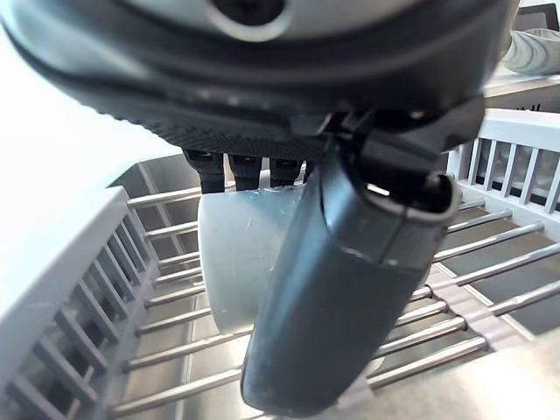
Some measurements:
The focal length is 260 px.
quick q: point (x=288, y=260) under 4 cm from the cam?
Nope.
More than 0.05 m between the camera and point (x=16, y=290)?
Yep.
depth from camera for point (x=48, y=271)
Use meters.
0.132
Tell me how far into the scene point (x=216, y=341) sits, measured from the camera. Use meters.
0.136
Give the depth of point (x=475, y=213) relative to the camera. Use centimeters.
26.0
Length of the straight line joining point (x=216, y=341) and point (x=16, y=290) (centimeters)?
9.5
